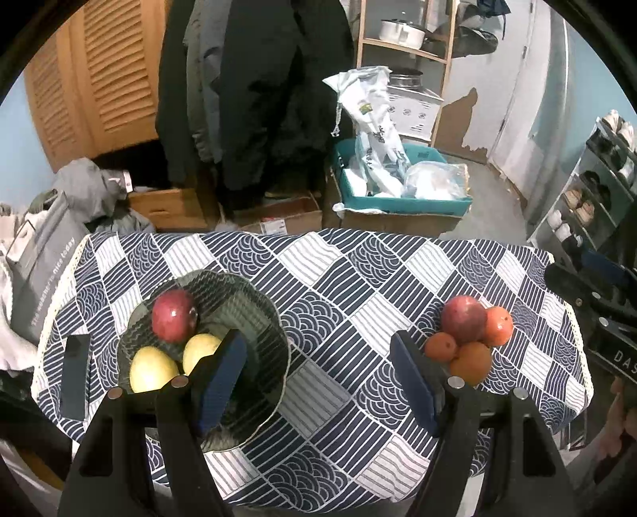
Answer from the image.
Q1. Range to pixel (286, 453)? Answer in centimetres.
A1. Around 22.4 cm

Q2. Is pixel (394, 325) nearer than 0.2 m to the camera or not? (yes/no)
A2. No

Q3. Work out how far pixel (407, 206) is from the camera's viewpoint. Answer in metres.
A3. Around 0.546 m

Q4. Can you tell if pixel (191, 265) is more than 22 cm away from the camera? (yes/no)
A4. Yes

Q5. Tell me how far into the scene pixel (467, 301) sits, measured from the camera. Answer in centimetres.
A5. Around 30.2 cm

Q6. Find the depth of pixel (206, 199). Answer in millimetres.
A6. Around 800 mm

